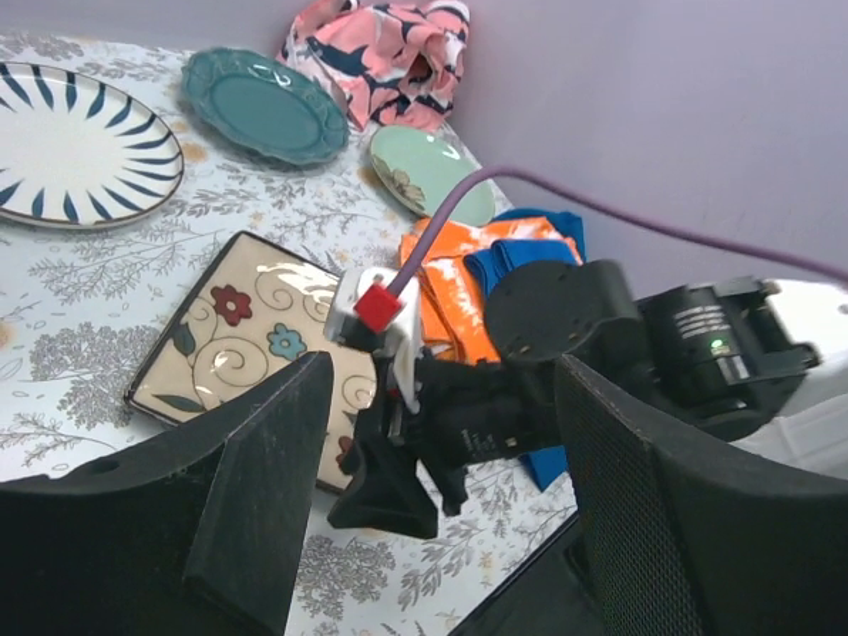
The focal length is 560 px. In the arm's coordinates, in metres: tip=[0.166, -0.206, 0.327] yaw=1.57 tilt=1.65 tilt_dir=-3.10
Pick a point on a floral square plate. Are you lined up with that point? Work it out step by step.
Floral square plate: at (251, 316)
Spot straight below the gripper: (172, 634)
Error right in the picture ≈ -0.016 m, ignoring height (the point only appears right of the landing spot because of the viewpoint)
Error up in the picture ≈ 0.252 m
Picture right, in the arm's axes = (cos(yaw), sin(yaw)) = (cos(1.57), sin(1.57)) = (0.001, 1.000)
Picture up, in the arm's axes = (-sin(yaw), cos(yaw)) = (-1.000, 0.001)
Move = error right × picture right + error up × picture up = -0.016 × (0.001, 1.000) + 0.252 × (-1.000, 0.001) = (-0.252, -0.016) m
Target = tip + move = (0.166, -0.206) + (-0.252, -0.016) = (-0.086, -0.222) m
Length of the move = √((-0.252)² + (-0.016)²) = 0.253 m
Lined up (within 0.02 m)? 0.253 ≥ 0.02, so no
